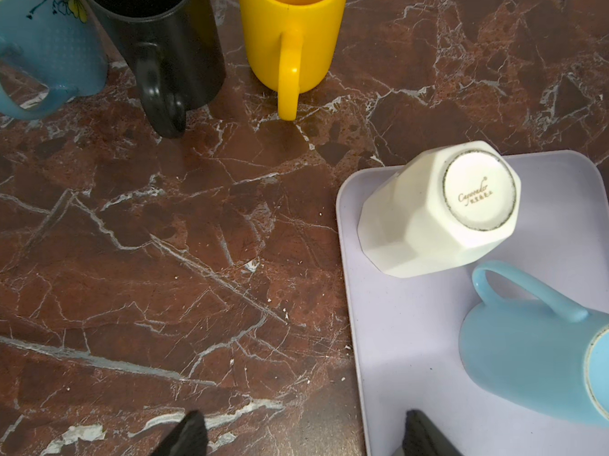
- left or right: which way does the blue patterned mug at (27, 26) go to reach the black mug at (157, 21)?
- right
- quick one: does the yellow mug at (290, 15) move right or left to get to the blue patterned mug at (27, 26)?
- left
